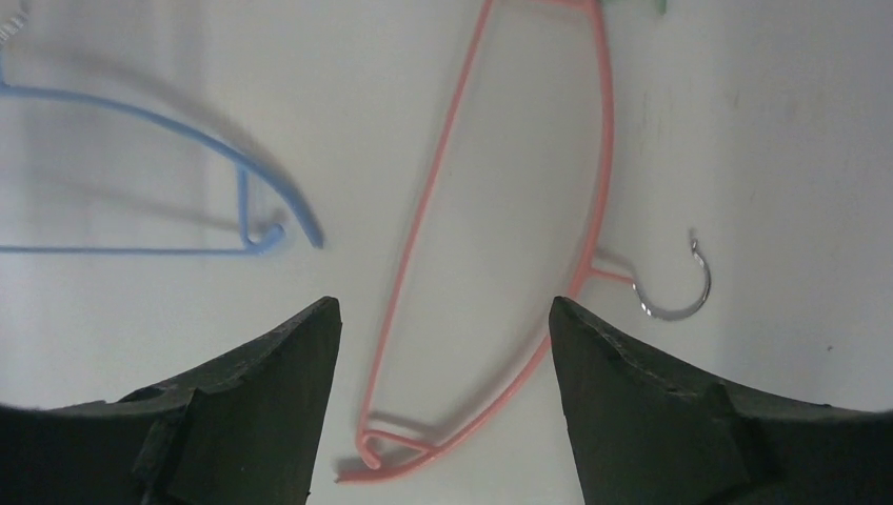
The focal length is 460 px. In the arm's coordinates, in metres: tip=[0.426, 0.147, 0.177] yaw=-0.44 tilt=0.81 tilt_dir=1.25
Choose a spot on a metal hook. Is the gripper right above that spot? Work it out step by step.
Metal hook: pixel (658, 312)
Going straight down, the gripper lands at: (475, 255)
Offset right in the image ≈ 0.122 m
Offset up in the image ≈ -0.036 m
Image right, in the arm's axes = (cos(yaw), sin(yaw)) = (cos(-0.44), sin(-0.44)) = (0.905, -0.426)
Image up, in the arm's axes = (-sin(yaw), cos(yaw)) = (0.426, 0.905)
Move = offset right * image right + offset up * image up = 0.122 * (0.905, -0.426) + (-0.036) * (0.426, 0.905) = (0.095, -0.085) m
Goal = tip + move = (0.426, 0.147) + (0.095, -0.085) = (0.521, 0.062) m
Length of the move = sqrt(0.095^2 + (-0.085)^2) = 0.127 m
Lined up (within 0.02 m)? 0.127 >= 0.02, so no
